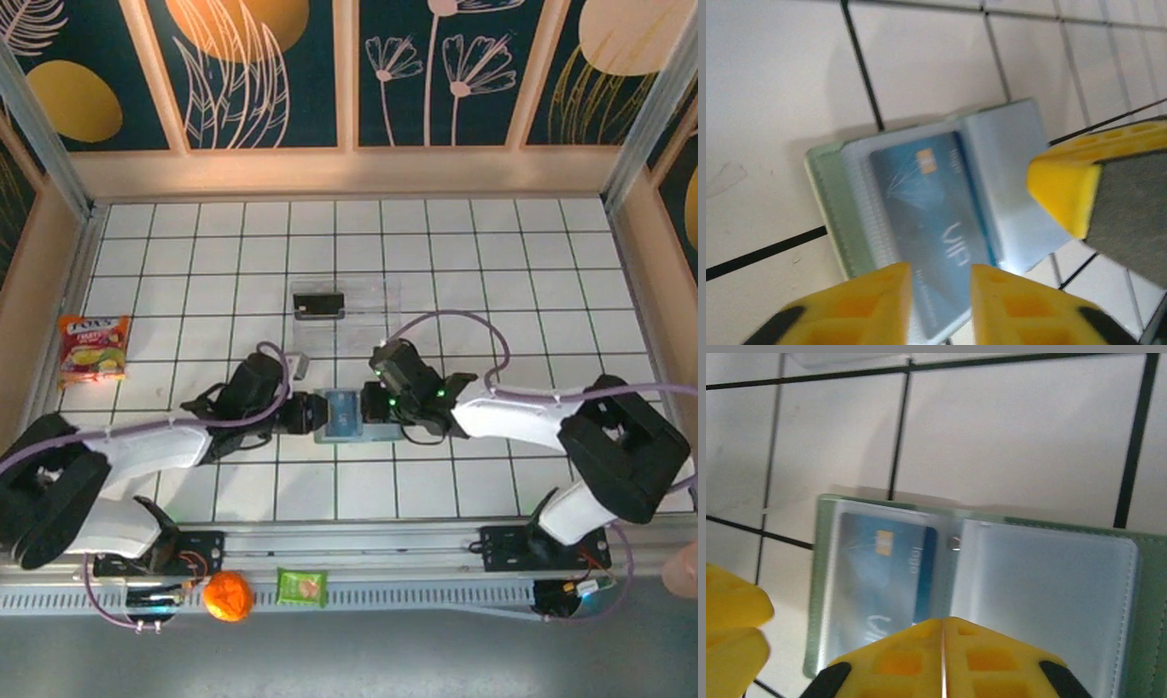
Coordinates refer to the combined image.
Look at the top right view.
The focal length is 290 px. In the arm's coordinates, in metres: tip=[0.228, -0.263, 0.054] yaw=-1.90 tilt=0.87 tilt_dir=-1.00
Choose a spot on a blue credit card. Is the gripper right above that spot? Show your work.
Blue credit card: at (922, 217)
Spot straight below the gripper: (891, 266)
Offset right in the picture ~ 0.014 m
Offset up in the picture ~ 0.021 m
Picture right, in the arm's axes = (cos(yaw), sin(yaw)) = (cos(-1.90), sin(-1.90)) = (-0.323, -0.946)
Picture up, in the arm's axes = (-sin(yaw), cos(yaw)) = (0.946, -0.323)
Move = offset right * picture right + offset up * picture up = 0.014 * (-0.323, -0.946) + 0.021 * (0.946, -0.323) = (0.015, -0.020) m
Target = tip + move = (0.228, -0.263) + (0.015, -0.020) = (0.243, -0.283) m
Length of the move = sqrt(0.015**2 + (-0.020)**2) = 0.025 m
Lined up (within 0.02 m)? 0.025 >= 0.02, so no
